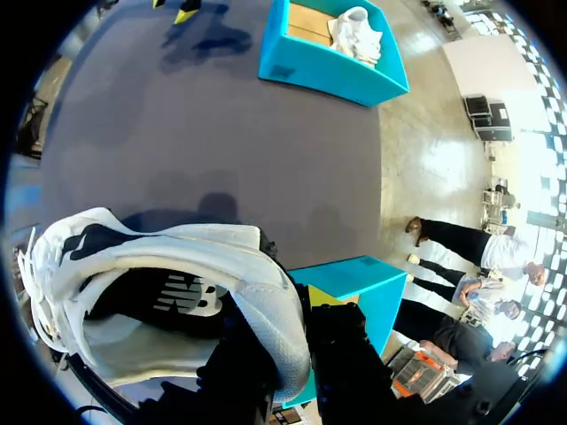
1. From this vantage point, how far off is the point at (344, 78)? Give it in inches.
11.3 in
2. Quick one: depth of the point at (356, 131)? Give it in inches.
16.1 in
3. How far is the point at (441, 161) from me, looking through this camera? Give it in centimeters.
203.5 cm
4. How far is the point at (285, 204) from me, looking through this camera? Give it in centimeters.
36.6 cm
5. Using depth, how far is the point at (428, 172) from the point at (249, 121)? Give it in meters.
2.385 m
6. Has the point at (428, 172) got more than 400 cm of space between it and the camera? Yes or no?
no
